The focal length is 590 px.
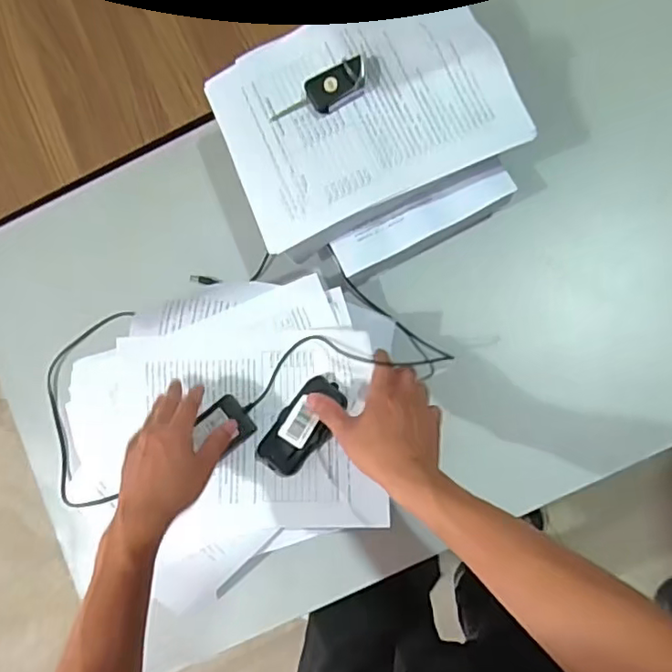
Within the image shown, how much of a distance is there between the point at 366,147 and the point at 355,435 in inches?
11.60

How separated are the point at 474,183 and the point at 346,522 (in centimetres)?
38.6

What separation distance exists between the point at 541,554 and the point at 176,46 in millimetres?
731

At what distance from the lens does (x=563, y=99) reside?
0.70 metres

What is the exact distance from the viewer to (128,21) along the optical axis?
30.62 inches

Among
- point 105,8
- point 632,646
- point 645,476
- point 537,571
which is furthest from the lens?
point 645,476

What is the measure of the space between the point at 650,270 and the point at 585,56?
10.50 inches

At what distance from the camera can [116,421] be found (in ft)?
2.13

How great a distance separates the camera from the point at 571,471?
0.65m

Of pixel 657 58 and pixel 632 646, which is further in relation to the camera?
pixel 657 58

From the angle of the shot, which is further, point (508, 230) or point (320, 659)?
point (508, 230)

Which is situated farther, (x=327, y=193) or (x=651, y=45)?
(x=651, y=45)

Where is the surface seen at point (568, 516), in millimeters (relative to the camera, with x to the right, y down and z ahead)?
(504, 391, 1280)

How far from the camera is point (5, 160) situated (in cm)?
77.4

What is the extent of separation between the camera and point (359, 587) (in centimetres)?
67.0

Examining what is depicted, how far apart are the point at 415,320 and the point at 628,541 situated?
2.820ft

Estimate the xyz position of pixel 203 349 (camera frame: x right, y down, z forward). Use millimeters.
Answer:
(-147, 15, 652)

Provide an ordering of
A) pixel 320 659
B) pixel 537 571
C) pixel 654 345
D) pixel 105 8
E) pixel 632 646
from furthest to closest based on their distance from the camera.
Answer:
pixel 105 8
pixel 654 345
pixel 320 659
pixel 537 571
pixel 632 646

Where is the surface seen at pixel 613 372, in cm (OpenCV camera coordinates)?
(30.9, 4.1, 66.0)

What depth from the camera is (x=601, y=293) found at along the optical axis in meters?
0.68

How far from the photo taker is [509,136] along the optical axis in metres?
0.59

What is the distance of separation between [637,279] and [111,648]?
0.64 m

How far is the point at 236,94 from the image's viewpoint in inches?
24.81
